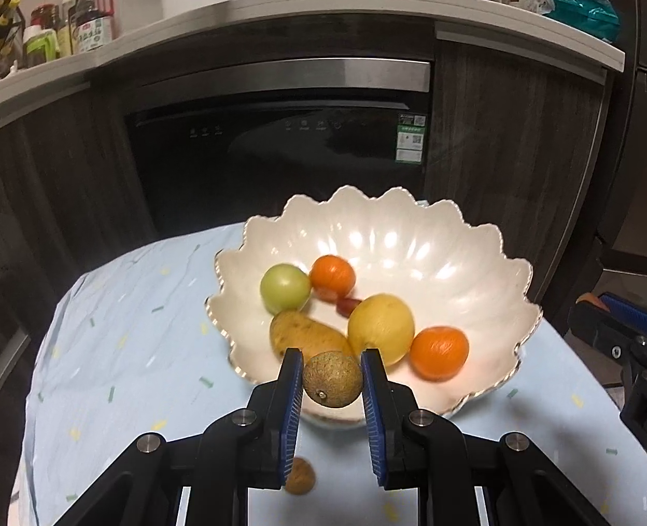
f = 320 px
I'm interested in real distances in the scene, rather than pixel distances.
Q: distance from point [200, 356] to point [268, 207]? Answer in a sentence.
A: The distance separating point [200, 356] and point [268, 207] is roughly 38.6 cm.
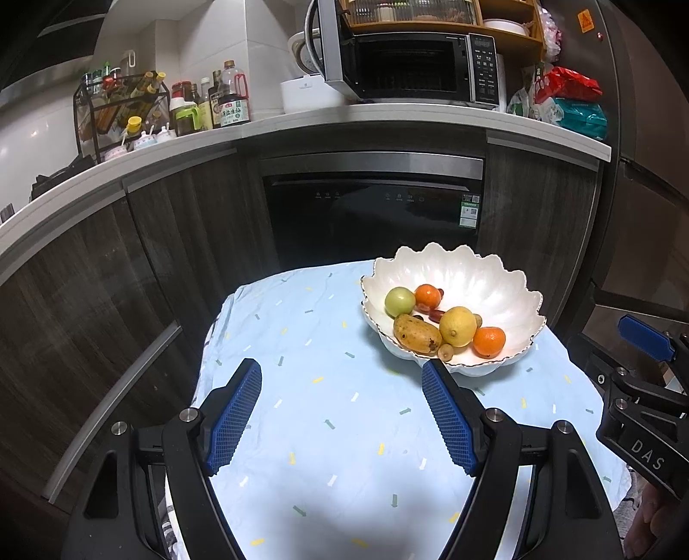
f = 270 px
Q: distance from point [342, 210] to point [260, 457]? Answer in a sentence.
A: The distance separating point [342, 210] and point [260, 457] is roughly 59.2 cm.
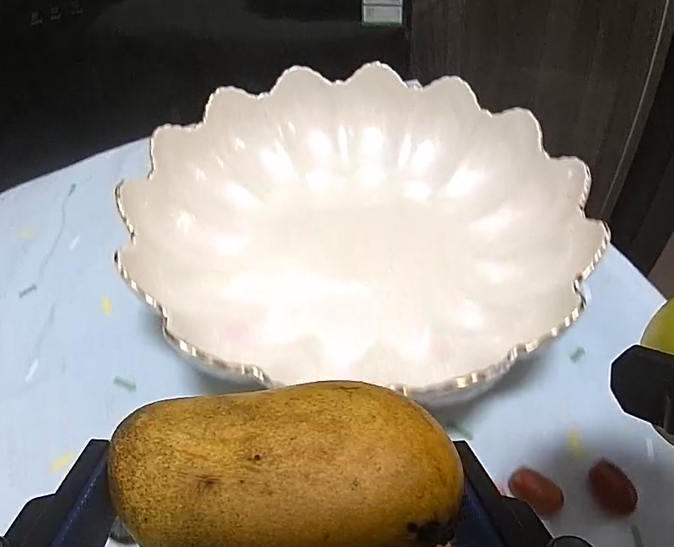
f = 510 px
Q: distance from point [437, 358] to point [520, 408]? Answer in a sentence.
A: The distance separating point [437, 358] and point [520, 408] is roughly 5.4 cm.
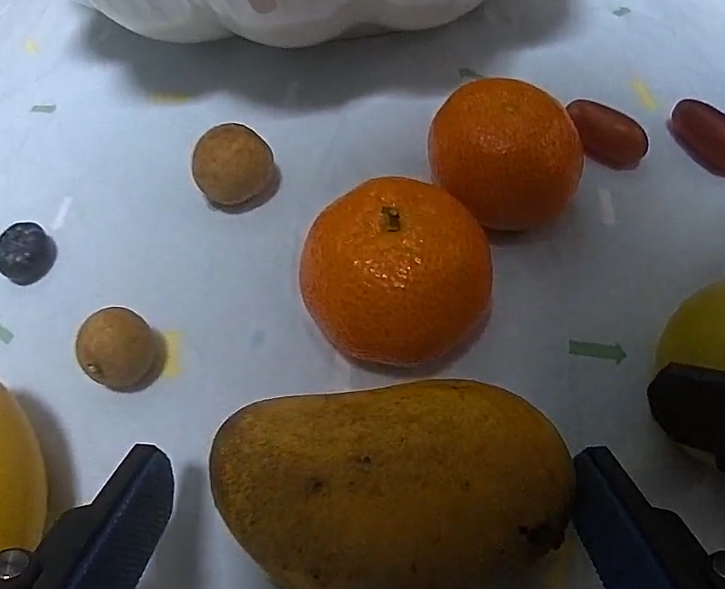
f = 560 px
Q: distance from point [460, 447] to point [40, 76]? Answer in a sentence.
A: The distance separating point [460, 447] and point [40, 76] is roughly 25.0 cm.
